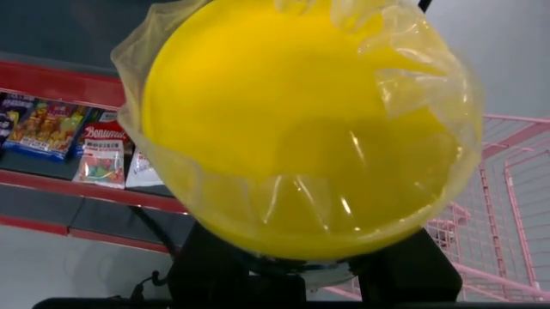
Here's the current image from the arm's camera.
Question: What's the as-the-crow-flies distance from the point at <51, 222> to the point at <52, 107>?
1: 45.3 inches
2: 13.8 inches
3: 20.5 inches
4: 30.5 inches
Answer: 3

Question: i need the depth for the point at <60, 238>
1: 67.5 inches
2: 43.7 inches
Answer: 2

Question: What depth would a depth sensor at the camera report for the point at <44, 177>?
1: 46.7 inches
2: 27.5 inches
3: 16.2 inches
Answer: 2

